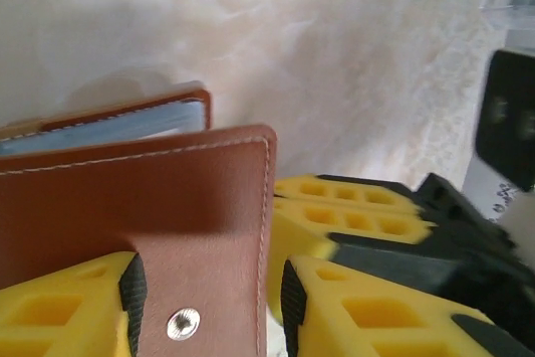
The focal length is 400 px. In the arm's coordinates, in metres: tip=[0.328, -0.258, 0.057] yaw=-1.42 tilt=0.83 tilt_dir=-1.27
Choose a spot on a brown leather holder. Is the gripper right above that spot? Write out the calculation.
Brown leather holder: at (183, 200)
Going straight down, the gripper lands at: (198, 263)
Gap right in the picture: about -0.002 m
Gap up in the picture: about 0.018 m
Picture right, in the arm's axes = (cos(yaw), sin(yaw)) = (cos(-1.42), sin(-1.42)) = (0.150, -0.989)
Picture up, in the arm's axes = (-sin(yaw), cos(yaw)) = (0.989, 0.150)
Move = gap right * picture right + gap up * picture up = -0.002 * (0.150, -0.989) + 0.018 * (0.989, 0.150) = (0.018, 0.005) m
Target = tip + move = (0.328, -0.258) + (0.018, 0.005) = (0.346, -0.253) m
Length of the move = sqrt(0.018^2 + 0.005^2) = 0.019 m
Lined up (within 0.02 m)? 0.019 < 0.02, so yes
